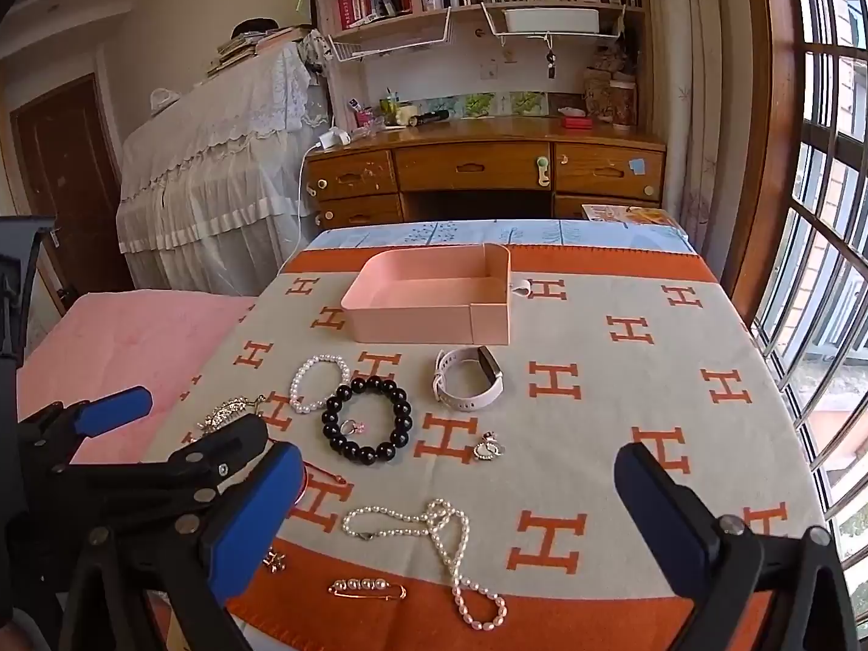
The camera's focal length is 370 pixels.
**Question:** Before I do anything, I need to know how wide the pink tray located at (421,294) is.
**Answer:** 18.9cm.

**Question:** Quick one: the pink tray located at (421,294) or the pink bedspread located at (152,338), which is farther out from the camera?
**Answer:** The pink bedspread.

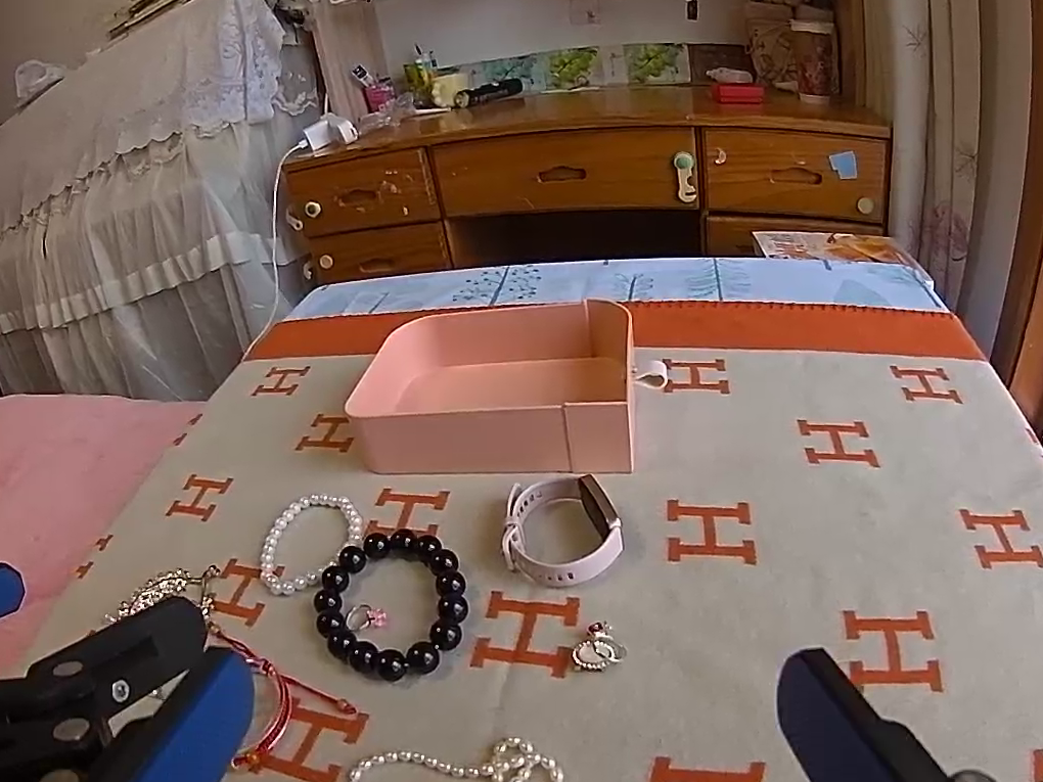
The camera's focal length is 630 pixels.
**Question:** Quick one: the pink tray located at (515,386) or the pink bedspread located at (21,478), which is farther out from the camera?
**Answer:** The pink bedspread.

